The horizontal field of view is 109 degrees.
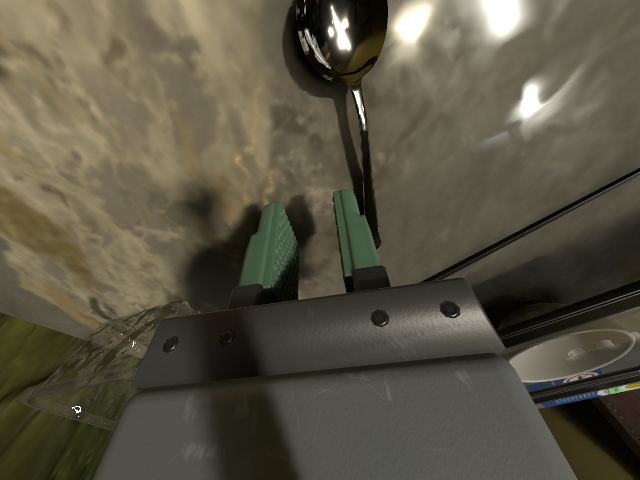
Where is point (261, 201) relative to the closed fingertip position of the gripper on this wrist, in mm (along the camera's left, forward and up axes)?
(43, 49, 20)

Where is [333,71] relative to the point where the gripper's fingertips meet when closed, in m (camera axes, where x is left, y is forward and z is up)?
(-0.011, -0.009, 0.080)

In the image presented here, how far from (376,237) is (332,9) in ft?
0.484

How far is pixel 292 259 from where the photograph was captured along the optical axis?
0.123 meters

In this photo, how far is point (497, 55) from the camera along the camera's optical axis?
12.6 cm

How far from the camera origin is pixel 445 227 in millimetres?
197

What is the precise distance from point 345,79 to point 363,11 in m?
0.029

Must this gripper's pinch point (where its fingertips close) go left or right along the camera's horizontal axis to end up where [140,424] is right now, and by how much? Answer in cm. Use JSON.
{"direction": "left", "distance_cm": 3.9}

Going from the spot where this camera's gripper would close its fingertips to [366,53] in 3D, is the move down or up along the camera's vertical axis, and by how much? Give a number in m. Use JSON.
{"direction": "up", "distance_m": 0.089}

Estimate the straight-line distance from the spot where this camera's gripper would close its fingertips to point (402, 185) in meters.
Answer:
0.084

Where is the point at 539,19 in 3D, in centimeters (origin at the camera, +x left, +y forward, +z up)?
(-11.3, 11.7, 11.3)

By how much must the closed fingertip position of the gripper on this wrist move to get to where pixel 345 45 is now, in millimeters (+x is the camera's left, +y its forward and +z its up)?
(-17, -10, 93)

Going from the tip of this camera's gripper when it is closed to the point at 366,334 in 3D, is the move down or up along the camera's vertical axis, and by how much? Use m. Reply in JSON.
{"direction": "down", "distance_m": 0.034}

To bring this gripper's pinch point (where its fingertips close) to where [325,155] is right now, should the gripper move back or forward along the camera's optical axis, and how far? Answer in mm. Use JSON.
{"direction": "forward", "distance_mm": 27}

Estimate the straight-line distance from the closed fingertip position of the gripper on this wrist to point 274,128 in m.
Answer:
0.069

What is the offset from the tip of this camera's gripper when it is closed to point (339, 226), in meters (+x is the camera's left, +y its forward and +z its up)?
(-0.012, -0.034, -0.004)

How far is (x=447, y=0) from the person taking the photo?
113mm

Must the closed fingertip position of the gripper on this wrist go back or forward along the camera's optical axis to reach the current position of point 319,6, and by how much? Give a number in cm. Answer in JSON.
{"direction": "back", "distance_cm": 2.2}

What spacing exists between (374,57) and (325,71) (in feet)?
0.088

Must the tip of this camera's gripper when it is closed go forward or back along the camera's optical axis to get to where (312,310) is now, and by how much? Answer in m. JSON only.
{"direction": "back", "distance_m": 0.065}
